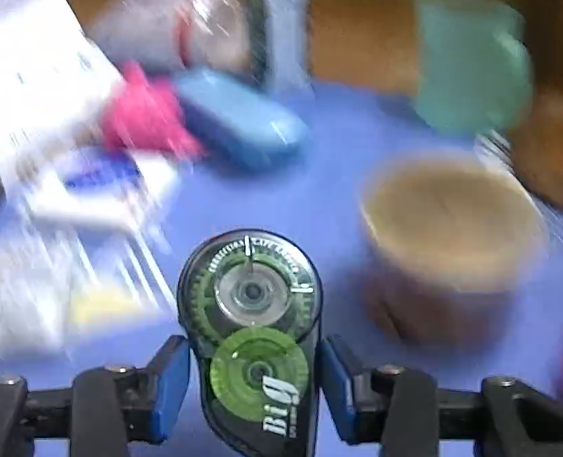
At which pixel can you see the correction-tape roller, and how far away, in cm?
(249,334), 12.5 cm
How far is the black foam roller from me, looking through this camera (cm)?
I can't see the black foam roller here.
